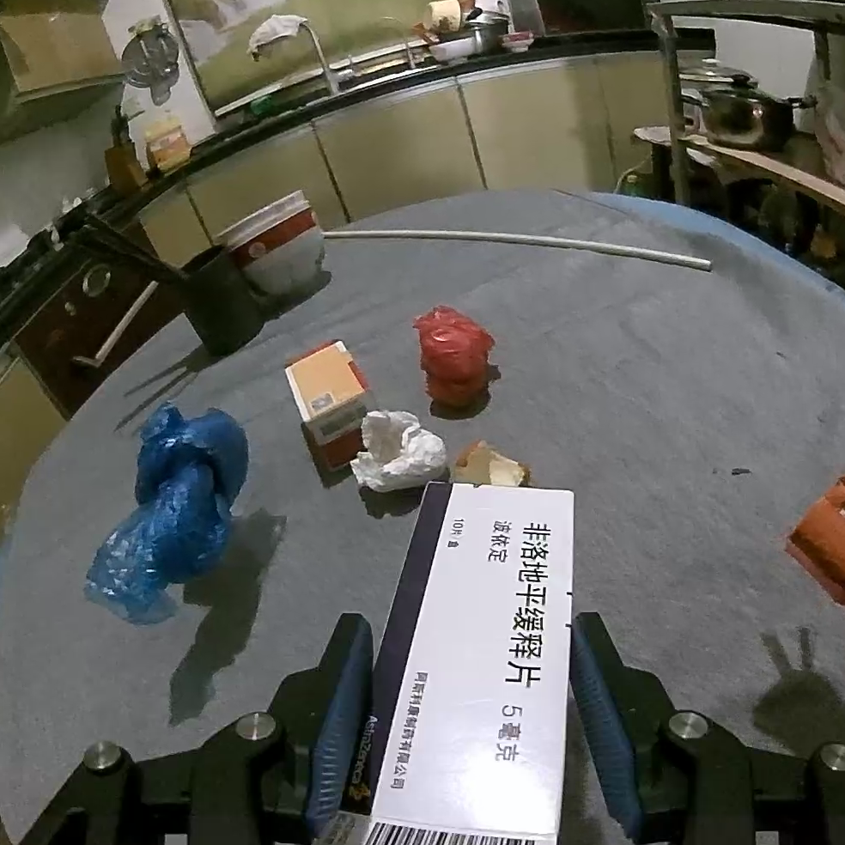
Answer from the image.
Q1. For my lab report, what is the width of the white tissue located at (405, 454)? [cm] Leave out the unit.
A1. 4.8

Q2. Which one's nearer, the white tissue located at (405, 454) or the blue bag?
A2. blue bag

